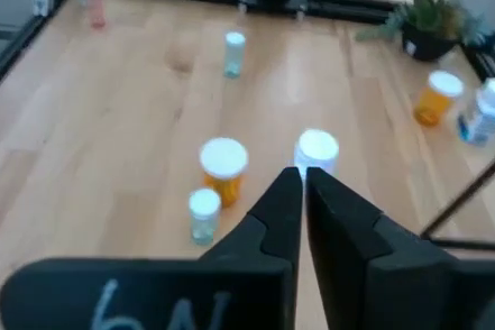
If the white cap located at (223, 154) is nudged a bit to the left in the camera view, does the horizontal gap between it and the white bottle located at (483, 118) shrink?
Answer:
No
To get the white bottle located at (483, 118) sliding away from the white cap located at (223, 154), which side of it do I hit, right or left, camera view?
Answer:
Left
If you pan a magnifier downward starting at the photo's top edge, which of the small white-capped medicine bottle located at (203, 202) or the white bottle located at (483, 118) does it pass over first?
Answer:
The white bottle
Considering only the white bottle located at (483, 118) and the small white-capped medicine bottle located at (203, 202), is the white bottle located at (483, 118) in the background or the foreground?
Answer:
The background
